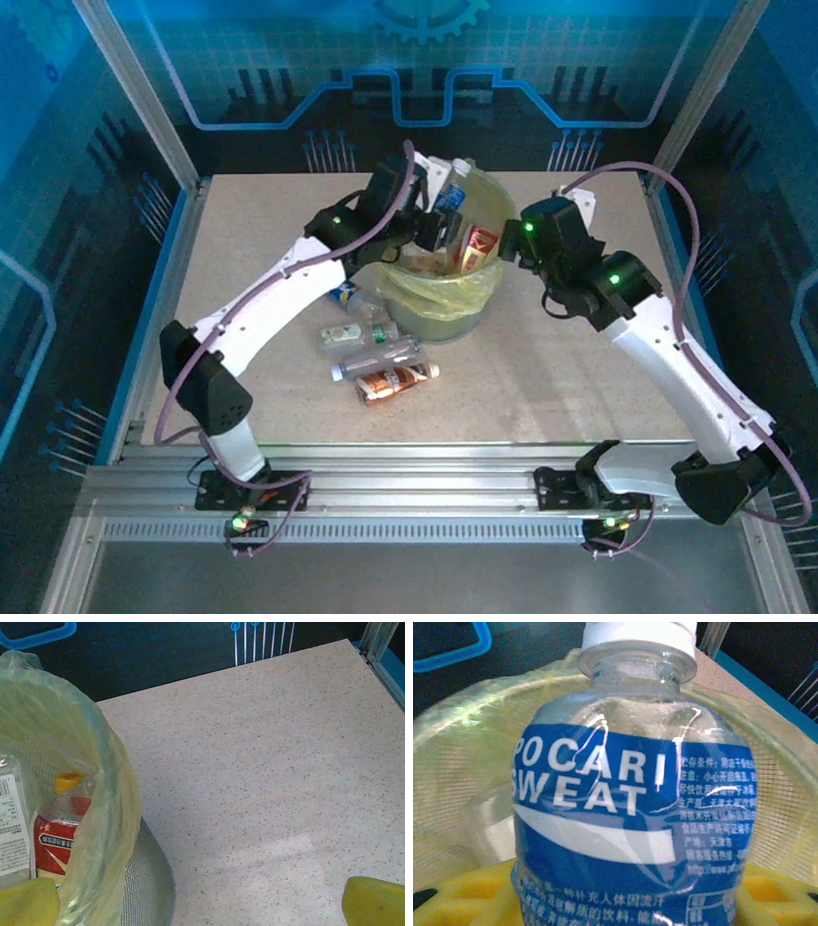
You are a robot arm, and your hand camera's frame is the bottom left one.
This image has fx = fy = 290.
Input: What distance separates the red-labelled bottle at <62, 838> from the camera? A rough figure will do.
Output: 19 cm
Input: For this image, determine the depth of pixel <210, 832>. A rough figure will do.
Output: 42 cm
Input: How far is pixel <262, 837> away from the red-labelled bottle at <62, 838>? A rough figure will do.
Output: 29 cm
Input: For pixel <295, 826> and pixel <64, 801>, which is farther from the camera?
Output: pixel <295, 826>
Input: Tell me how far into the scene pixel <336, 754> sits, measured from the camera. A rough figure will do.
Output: 46 cm
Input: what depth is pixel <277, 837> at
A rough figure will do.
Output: 41 cm
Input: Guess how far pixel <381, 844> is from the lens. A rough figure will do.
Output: 39 cm
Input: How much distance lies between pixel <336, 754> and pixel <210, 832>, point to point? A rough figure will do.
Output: 24 cm
